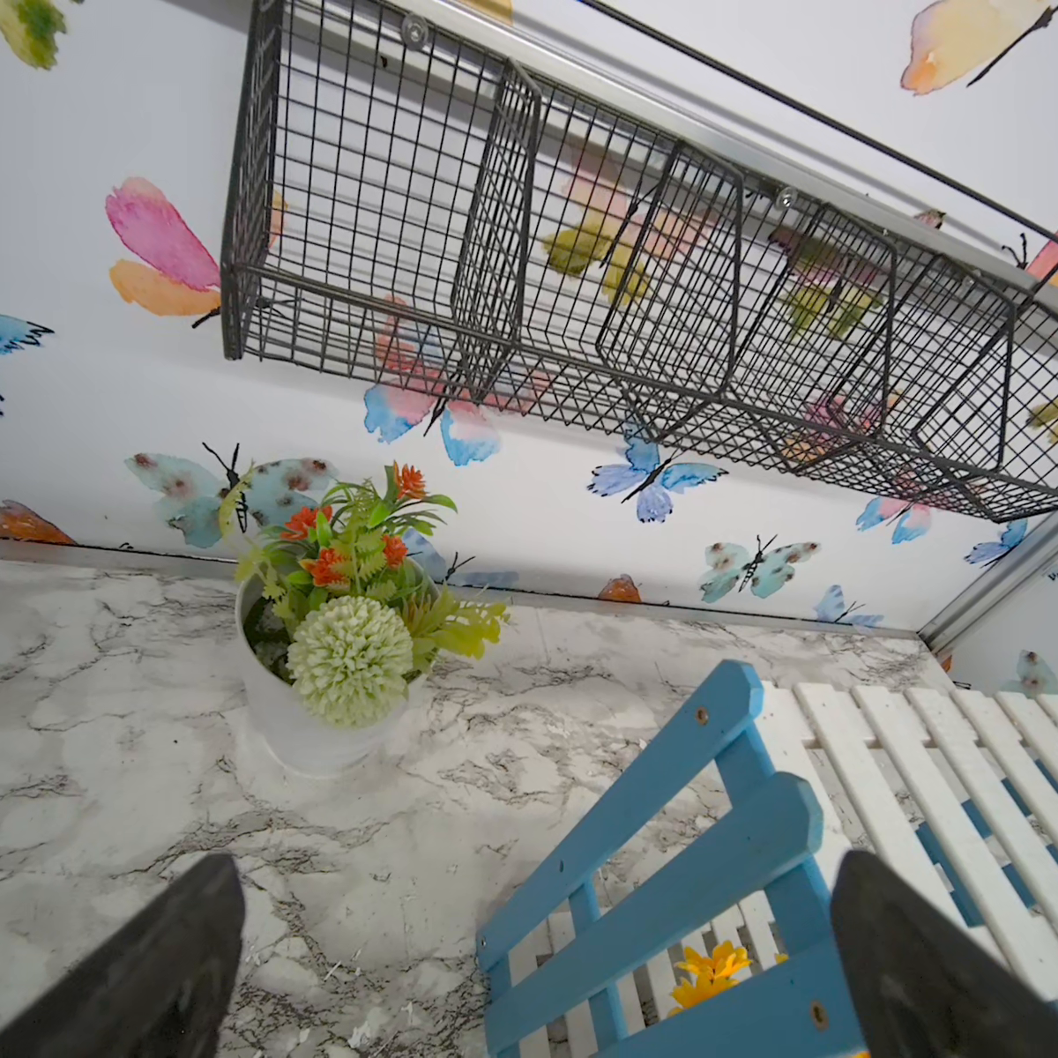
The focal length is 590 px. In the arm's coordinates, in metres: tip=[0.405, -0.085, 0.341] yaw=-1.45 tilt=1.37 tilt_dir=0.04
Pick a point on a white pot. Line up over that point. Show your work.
White pot: at (316, 747)
Where the gripper would land: below the picture
Gap right in the picture ≈ -0.041 m
Gap up in the picture ≈ 0.170 m
Picture right, in the arm's axes = (cos(yaw), sin(yaw)) = (cos(-1.45), sin(-1.45)) = (0.121, -0.993)
Picture up, in the arm's axes = (-sin(yaw), cos(yaw)) = (0.993, 0.121)
Move = gap right × picture right + gap up × picture up = -0.041 × (0.121, -0.993) + 0.170 × (0.993, 0.121) = (0.164, 0.061) m
New position = tip + move = (0.405, -0.085) + (0.164, 0.061) = (0.569, -0.024) m
Length of the move = √(0.164² + 0.061²) = 0.175 m
Lined up before moving (within 0.02 m)? 0.175 ≥ 0.02, so no
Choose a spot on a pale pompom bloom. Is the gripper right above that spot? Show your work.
Pale pompom bloom: at (351, 651)
Where the gripper would land: below the picture
Gap right in the picture ≈ -0.035 m
Gap up in the picture ≈ 0.157 m
Picture right, in the arm's axes = (cos(yaw), sin(yaw)) = (cos(-1.45), sin(-1.45)) = (0.121, -0.993)
Picture up, in the arm's axes = (-sin(yaw), cos(yaw)) = (0.993, 0.121)
Move = gap right × picture right + gap up × picture up = -0.035 × (0.121, -0.993) + 0.157 × (0.993, 0.121) = (0.152, 0.054) m
New position = tip + move = (0.405, -0.085) + (0.152, 0.054) = (0.557, -0.031) m
Length of the move = √(0.152² + 0.054²) = 0.161 m
Lined up (within 0.02 m)? 0.161 ≥ 0.02, so no
